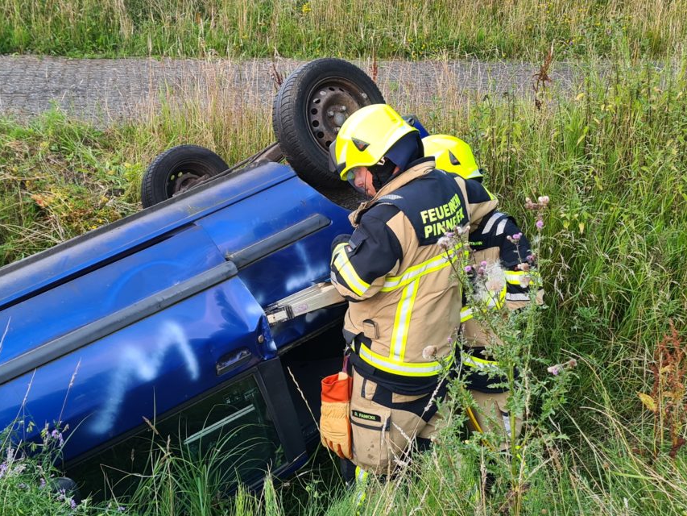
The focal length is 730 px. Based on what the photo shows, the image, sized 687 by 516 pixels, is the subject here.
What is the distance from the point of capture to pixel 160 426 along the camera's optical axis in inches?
111

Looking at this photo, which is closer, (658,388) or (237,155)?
(658,388)

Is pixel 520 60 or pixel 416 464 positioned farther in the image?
pixel 520 60

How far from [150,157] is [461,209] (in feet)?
9.91

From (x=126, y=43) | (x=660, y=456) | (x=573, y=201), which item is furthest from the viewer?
(x=126, y=43)

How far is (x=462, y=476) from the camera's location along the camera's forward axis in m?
2.63

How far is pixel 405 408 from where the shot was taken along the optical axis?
3174 millimetres

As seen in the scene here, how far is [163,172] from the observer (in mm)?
4186

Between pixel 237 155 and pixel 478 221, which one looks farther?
pixel 237 155

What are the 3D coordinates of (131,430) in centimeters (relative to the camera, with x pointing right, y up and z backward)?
(-81, -66, -273)

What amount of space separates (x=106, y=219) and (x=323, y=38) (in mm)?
4327

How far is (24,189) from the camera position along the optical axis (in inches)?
201

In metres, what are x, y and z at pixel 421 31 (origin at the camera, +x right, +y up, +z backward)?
(0.88, 2.58, -8.42)

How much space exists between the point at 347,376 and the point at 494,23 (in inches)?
254

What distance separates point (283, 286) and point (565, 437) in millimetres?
1485

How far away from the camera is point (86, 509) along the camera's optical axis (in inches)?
94.3

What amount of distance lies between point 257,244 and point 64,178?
2649 mm

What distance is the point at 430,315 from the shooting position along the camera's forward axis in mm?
3090

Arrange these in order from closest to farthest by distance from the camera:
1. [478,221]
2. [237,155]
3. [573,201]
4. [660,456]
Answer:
1. [660,456]
2. [478,221]
3. [573,201]
4. [237,155]

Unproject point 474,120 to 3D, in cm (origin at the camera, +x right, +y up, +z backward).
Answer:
(86, 91, -493)

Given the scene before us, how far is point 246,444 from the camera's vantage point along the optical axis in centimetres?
303

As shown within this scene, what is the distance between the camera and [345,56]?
823 centimetres

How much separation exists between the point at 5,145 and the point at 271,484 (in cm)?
396
